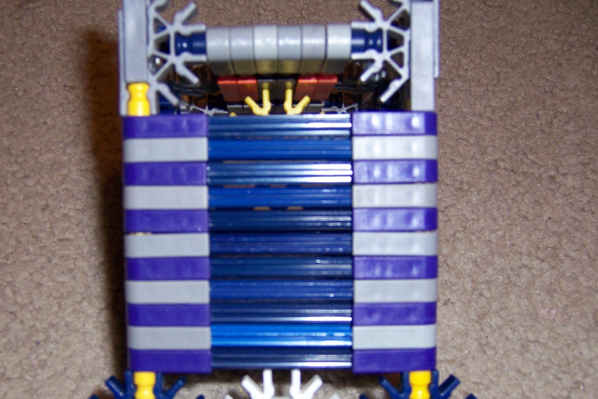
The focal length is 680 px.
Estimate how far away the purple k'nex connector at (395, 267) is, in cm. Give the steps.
Edges: (353, 267), (437, 266)
Actual size: about 2.3 cm
Size in the image = sqrt((437 - 353)^2 + (267 - 266)^2) = 84 px
Depth = focal length * actual size / size in the image = 680 * 2.3 / 84 = 18.6 cm
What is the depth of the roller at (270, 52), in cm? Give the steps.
Edges: (205, 50), (350, 48)
Actual size: about 3.9 cm
Size in the image = sqrt((350 - 205)^2 + (50 - 48)^2) = 145 px
Depth = focal length * actual size / size in the image = 680 * 3.9 / 145 = 18.3 cm
